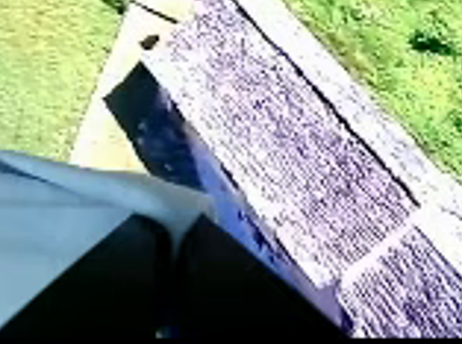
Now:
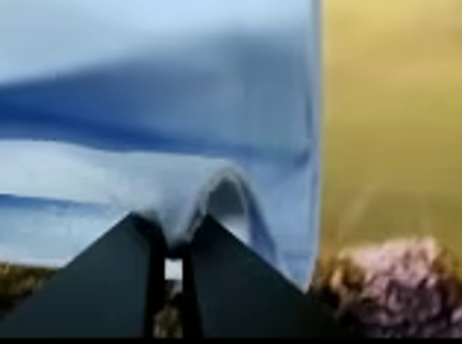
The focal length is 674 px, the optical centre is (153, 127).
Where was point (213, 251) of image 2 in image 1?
on the gripper
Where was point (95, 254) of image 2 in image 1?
on the gripper
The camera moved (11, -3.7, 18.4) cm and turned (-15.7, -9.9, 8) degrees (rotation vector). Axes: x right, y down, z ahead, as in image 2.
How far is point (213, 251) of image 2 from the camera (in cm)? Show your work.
In image 1: it moves with the camera, so can't triangulate
Estimated depth ~ 13.1 cm
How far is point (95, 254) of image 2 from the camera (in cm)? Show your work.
In image 1: it moves with the camera, so can't triangulate
Estimated depth ~ 12.7 cm
